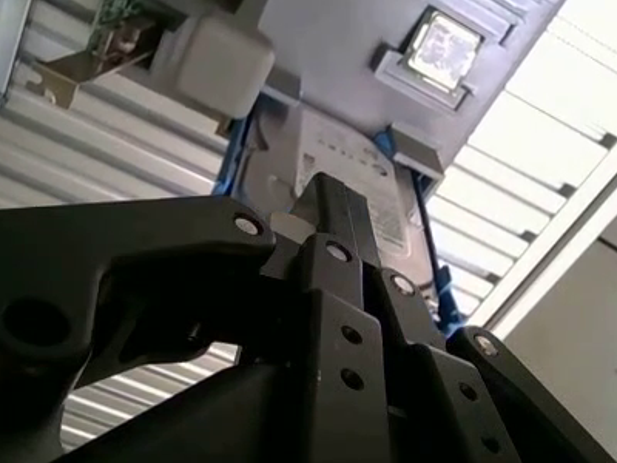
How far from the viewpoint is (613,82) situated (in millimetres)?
357

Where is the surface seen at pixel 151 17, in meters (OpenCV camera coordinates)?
(-0.081, -0.110, 0.314)

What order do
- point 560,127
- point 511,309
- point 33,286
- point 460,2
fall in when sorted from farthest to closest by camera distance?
point 511,309 > point 560,127 > point 460,2 > point 33,286

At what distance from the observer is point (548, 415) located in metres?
0.102

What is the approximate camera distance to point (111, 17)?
0.888ft

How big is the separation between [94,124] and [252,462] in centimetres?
34.1

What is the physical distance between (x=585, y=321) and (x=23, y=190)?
4.690ft

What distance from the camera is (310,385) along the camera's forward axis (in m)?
0.076

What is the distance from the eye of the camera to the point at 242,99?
21.6 centimetres

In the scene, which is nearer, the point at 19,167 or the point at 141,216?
the point at 141,216

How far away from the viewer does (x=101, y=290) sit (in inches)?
3.28

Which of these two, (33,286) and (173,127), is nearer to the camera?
(33,286)

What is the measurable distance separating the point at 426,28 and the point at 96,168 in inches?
8.68

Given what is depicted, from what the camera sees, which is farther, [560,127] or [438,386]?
[560,127]

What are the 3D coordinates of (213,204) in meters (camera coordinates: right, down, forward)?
(-0.018, -0.005, 0.114)

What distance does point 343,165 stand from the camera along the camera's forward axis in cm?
31.2

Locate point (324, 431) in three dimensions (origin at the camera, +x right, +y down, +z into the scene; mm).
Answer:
(2, 23, 70)

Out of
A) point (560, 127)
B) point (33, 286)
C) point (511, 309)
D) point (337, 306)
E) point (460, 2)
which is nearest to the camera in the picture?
point (33, 286)

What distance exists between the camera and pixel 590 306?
1.478 m

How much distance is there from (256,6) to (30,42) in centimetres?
16.6

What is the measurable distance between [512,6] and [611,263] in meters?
1.254

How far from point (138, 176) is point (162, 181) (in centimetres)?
1.6

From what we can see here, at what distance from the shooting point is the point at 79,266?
8.0cm
